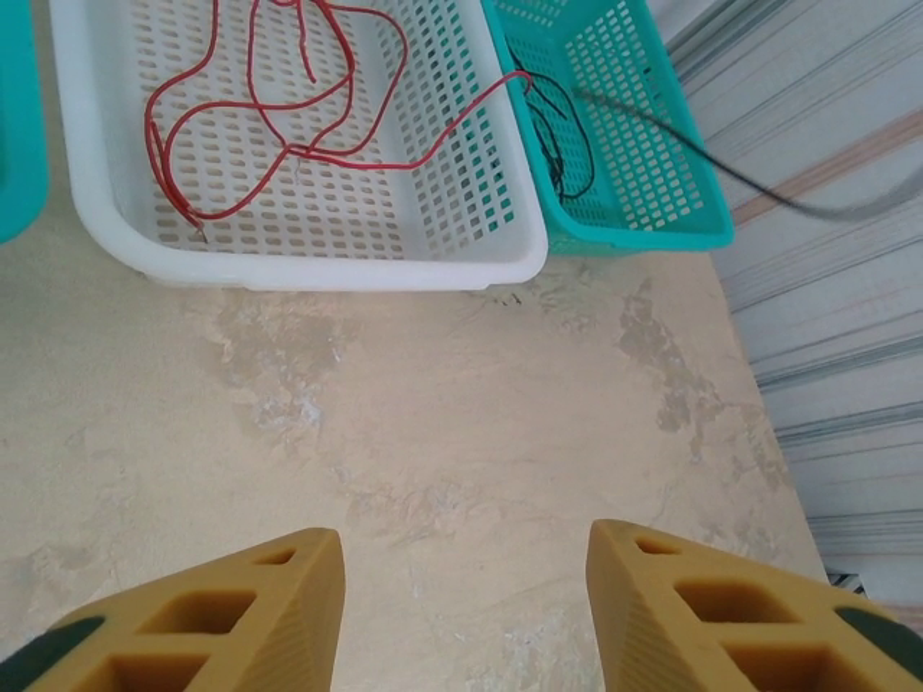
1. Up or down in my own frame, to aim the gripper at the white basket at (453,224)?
Down.
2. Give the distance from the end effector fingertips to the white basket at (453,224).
344 millimeters.
